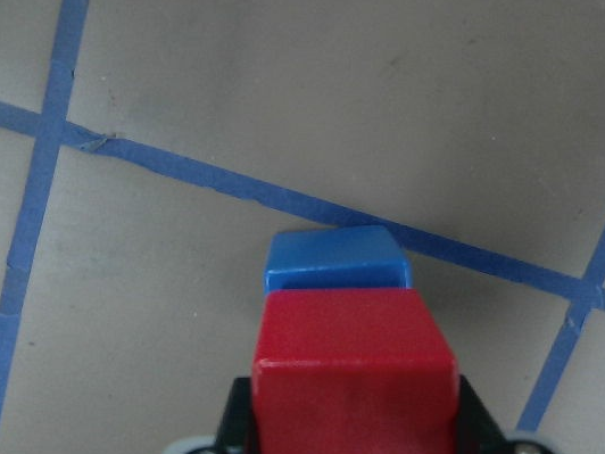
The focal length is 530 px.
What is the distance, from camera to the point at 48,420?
0.243m

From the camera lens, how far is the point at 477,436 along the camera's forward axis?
0.395 ft

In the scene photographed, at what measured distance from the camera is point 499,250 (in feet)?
0.739

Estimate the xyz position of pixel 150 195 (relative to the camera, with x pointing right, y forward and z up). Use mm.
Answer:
(-63, 219, 13)

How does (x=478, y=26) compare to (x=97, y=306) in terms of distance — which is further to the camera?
(x=97, y=306)

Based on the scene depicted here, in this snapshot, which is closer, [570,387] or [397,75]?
[397,75]

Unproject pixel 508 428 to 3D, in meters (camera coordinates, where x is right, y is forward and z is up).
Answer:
(0.095, 0.245, -0.093)

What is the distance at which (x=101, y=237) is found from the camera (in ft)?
0.733

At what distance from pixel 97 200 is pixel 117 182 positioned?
1.2 centimetres

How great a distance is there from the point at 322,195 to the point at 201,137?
0.179 ft

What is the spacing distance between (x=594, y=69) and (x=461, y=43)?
2.16 inches

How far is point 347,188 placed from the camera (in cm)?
21.9

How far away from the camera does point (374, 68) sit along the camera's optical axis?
8.19 inches

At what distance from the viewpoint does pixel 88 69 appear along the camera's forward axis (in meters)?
0.208

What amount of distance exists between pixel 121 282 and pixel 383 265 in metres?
0.118

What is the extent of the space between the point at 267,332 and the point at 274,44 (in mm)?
118

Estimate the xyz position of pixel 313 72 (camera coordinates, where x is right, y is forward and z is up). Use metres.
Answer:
(0.004, 0.208, 0.061)

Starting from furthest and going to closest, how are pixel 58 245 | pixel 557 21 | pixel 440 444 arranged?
pixel 58 245
pixel 557 21
pixel 440 444

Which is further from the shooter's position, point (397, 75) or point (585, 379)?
point (585, 379)

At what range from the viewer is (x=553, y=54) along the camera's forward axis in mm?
207

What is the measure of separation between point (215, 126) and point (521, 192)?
0.424 ft

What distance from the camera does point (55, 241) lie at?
0.735ft

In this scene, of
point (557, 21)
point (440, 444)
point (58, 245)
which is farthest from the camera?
point (58, 245)
